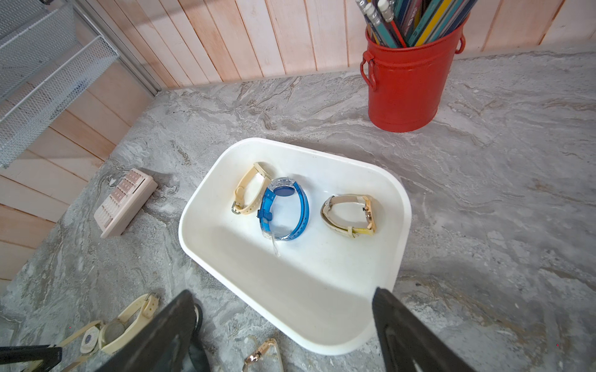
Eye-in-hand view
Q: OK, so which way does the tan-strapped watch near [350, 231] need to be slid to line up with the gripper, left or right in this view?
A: left
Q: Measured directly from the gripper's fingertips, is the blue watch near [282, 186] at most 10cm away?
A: no
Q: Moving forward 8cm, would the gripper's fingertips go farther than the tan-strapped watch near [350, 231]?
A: no
